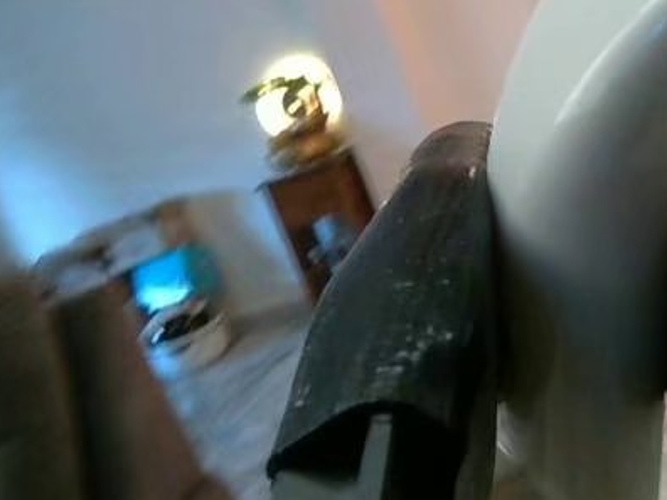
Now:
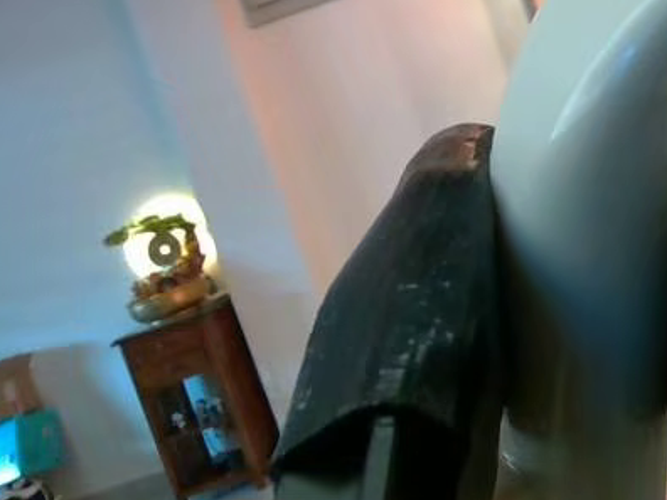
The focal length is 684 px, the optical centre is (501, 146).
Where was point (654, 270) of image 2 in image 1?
on the gripper
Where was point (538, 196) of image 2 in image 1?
moved
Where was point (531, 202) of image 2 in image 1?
moved
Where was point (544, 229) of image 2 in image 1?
moved
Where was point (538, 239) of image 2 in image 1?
moved
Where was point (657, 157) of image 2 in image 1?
on the gripper
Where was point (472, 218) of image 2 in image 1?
on the gripper
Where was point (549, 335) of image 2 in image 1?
on the gripper
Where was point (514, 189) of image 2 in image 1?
moved
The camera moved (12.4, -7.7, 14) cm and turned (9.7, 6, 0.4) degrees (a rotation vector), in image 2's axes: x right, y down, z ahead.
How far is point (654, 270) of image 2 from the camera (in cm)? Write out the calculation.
Match in image 1: it moves with the camera, so can't triangulate
Depth ≈ 6.7 cm
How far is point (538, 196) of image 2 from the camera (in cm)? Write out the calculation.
Match in image 1: it moved, so can't triangulate
Depth ≈ 6.5 cm
